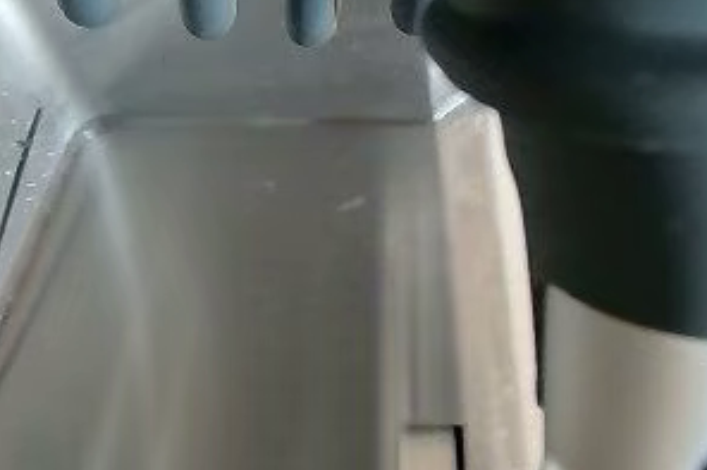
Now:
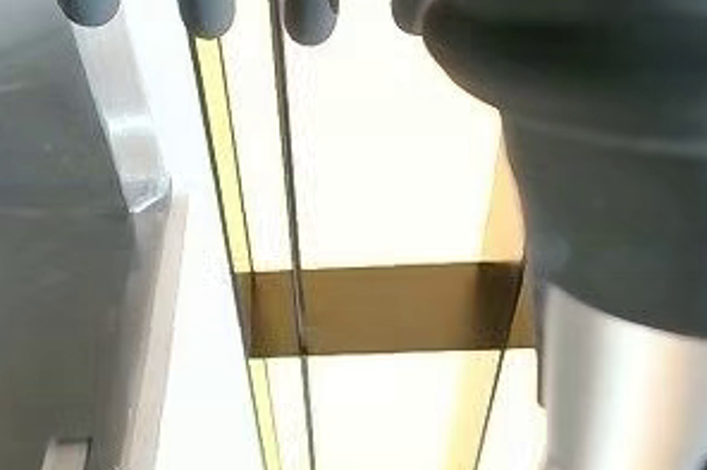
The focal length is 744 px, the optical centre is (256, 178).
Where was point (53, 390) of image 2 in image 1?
[388, 355]
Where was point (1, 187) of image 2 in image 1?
[267, 93]
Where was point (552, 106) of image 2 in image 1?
on the gripper
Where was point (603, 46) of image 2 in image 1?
on the gripper
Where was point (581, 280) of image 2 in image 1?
on the gripper
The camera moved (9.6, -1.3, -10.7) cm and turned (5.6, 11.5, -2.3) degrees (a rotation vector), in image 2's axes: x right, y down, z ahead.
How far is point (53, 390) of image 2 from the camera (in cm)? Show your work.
In image 1: (388, 355)
Lens distortion: small
Corrected for the turn = (388, 355) rotated by (-5.6, -11.5, 2.3) degrees = (230, 433)
Parallax in x = 230 - 53 = 177 px
Pixels from centre = 230 - 256 = -26 px
Depth = (focal length × move right - pixels from centre × move ahead) / parallax = (744 × 9.6 - (-26) × (-10.7)) / 177 = (7142.4 - 278.2) / 177 = 6864.2 / 177 = 38.8 cm
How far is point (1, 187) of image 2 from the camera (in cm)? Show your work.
In image 1: (267, 93)
Lens distortion: small
Corrected for the turn = (267, 93) rotated by (-5.6, -11.5, 2.3) degrees = (118, 163)
Parallax in x = 118 - 1 = 117 px
Pixels from centre = 118 - 256 = -138 px
Depth = (focal length × move right - pixels from centre × move ahead) / parallax = (744 × 9.6 - (-138) × (-10.7)) / 117 = (7142.4 - 1476.6) / 117 = 5665.8 / 117 = 48.4 cm
